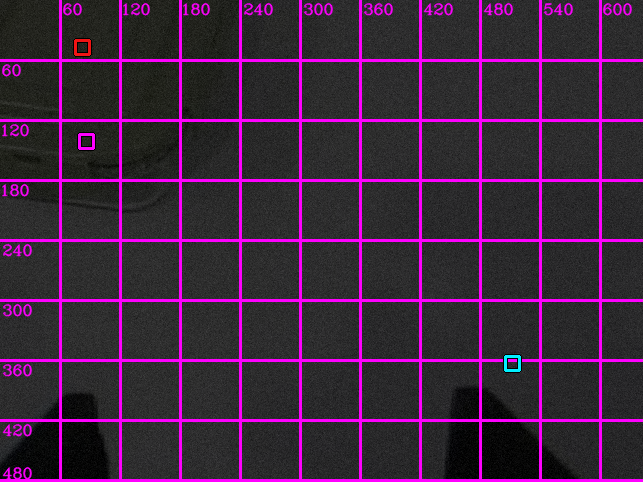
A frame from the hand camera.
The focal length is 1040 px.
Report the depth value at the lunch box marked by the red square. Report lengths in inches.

15.7 inches

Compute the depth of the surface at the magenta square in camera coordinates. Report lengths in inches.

14.8 inches

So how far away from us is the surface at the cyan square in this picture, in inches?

15.2 inches

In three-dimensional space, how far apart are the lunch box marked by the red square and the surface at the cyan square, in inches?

7.9 inches

